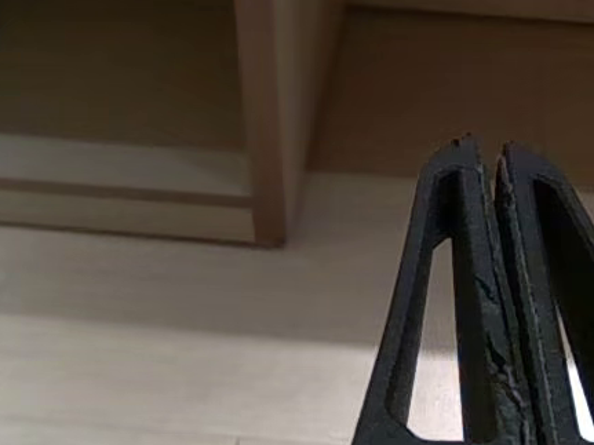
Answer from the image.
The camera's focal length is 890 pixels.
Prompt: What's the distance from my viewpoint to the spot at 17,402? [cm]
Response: 90.7

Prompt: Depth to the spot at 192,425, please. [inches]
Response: 34.6

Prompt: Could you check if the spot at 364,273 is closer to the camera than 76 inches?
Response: yes

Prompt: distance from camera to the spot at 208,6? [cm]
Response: 127.0

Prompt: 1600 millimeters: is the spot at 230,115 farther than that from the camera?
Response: no

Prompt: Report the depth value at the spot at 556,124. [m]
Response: 1.168

